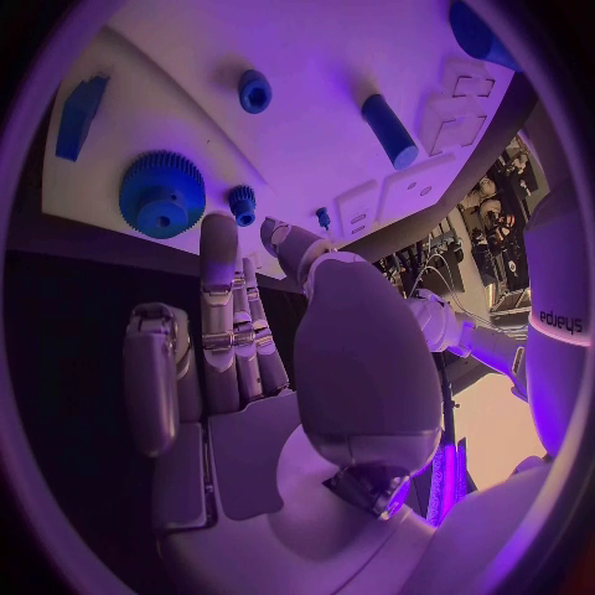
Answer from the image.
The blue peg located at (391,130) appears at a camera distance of 65 mm.
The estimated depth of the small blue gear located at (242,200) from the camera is 122 mm.
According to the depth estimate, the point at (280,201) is 156 mm from the camera.
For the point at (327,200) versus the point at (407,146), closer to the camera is the point at (407,146).
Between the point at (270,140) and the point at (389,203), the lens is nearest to the point at (270,140).
